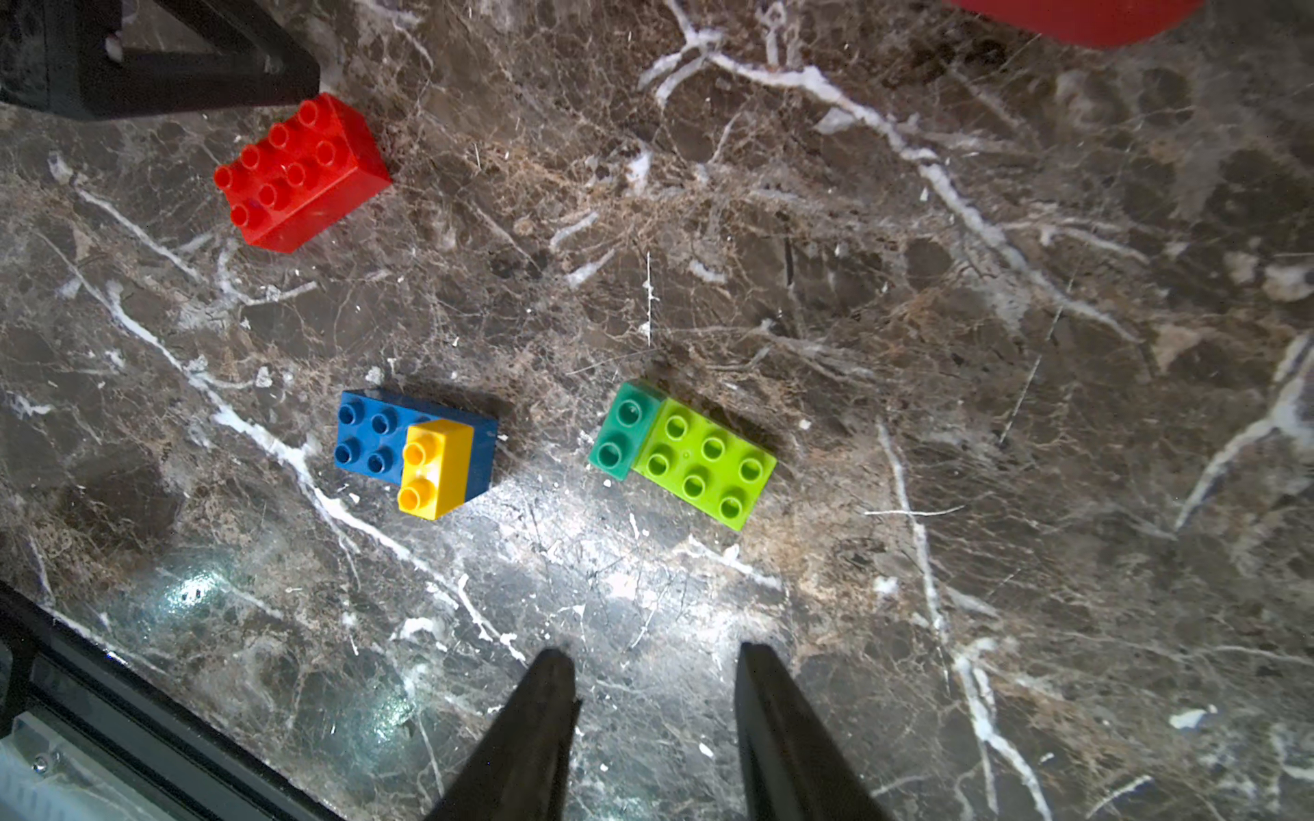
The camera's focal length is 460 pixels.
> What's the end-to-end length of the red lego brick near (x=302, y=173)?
67 mm
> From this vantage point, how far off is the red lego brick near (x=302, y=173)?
186 mm
